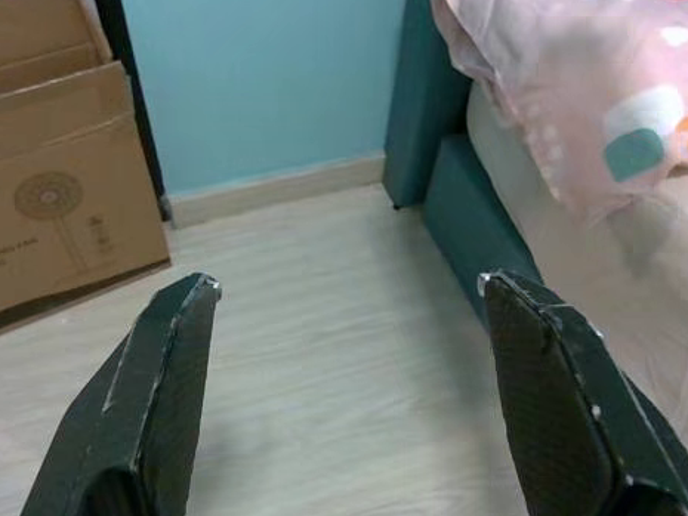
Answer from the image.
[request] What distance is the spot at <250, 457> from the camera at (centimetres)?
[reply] about 82.3 centimetres
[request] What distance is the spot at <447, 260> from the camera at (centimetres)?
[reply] about 103.8 centimetres
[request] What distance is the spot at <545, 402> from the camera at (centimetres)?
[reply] about 8.7 centimetres
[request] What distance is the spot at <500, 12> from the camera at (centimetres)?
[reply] about 64.9 centimetres
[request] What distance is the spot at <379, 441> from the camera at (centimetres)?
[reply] about 85.2 centimetres
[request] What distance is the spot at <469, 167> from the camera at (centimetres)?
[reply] about 89.9 centimetres
